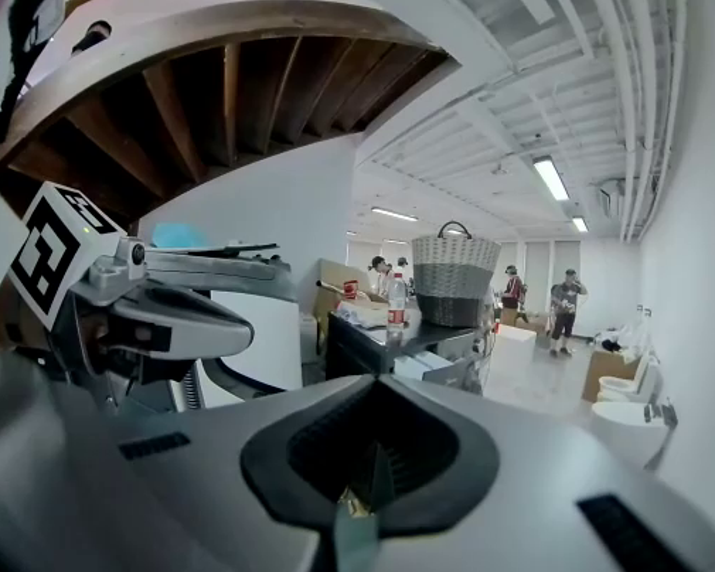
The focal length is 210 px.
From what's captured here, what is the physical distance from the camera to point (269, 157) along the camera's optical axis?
62.26 inches

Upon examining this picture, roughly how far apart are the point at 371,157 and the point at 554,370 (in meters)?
3.946

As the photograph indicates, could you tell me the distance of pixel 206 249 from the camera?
51.0cm

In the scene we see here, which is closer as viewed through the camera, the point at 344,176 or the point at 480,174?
the point at 344,176

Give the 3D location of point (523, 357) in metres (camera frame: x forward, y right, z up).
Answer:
(2.519, 2.377, -1.083)

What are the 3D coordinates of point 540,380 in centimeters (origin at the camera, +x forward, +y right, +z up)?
(219.1, 243.3, -132.8)

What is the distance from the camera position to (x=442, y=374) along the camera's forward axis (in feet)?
1.714

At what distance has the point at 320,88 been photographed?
95.3 centimetres

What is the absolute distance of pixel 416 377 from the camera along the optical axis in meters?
0.573

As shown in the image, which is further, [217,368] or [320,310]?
[320,310]

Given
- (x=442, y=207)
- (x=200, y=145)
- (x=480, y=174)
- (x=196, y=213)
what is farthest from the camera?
(x=442, y=207)

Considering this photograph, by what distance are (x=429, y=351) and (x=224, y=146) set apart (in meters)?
1.646

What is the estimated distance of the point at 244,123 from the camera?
3.537ft

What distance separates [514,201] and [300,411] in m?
4.388

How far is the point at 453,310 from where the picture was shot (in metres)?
0.894

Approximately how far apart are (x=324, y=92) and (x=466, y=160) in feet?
6.833

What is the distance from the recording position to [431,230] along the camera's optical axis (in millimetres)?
4681

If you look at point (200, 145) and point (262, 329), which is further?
point (200, 145)

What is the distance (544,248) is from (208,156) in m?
5.530

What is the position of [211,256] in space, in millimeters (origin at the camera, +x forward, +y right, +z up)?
(520, -397, 74)

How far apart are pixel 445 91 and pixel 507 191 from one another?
105.08 inches

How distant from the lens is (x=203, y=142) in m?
1.035

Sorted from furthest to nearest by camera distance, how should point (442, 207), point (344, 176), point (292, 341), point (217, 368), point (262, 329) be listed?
point (442, 207) → point (344, 176) → point (292, 341) → point (262, 329) → point (217, 368)
